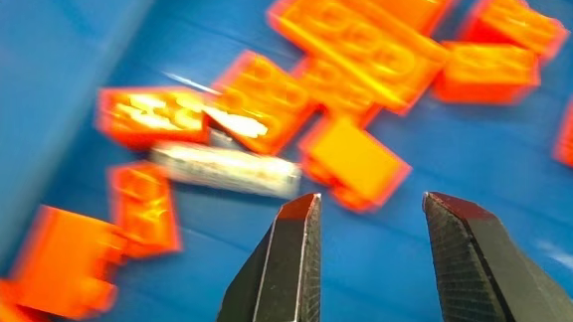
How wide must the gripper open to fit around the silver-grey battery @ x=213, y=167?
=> Around 0.014 m, I'd say.
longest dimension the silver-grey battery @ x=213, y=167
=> Somewhere around 0.055 m.
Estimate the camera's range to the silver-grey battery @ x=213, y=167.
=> The silver-grey battery @ x=213, y=167 sits about 0.141 m away.
